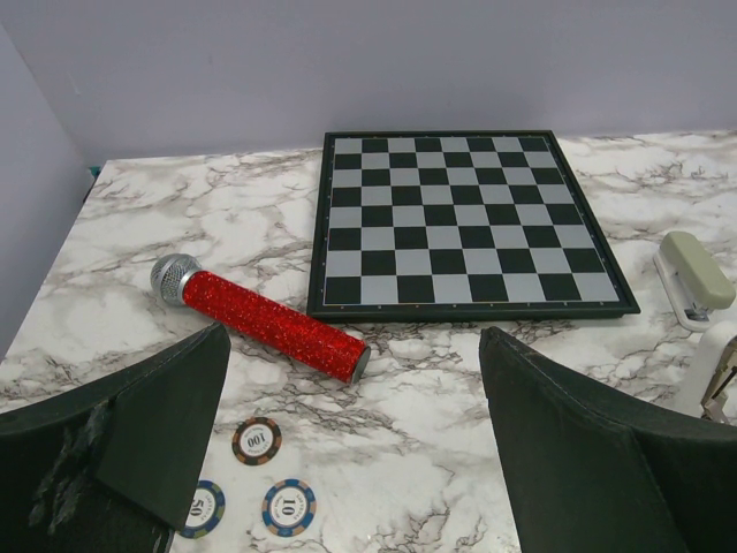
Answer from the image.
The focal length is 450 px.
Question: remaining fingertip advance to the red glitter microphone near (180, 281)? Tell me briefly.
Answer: 7.6 inches more.

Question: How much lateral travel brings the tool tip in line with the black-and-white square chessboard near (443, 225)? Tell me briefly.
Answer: 3.4 inches to the right, more or less.

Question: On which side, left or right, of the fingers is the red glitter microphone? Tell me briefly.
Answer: Should be left.

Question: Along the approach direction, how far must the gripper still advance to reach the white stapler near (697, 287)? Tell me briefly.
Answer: 7.1 inches in the pointing direction.

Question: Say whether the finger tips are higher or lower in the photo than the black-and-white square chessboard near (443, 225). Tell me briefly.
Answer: The finger tips are lower in the photo.

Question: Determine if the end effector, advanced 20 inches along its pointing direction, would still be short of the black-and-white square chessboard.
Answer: no

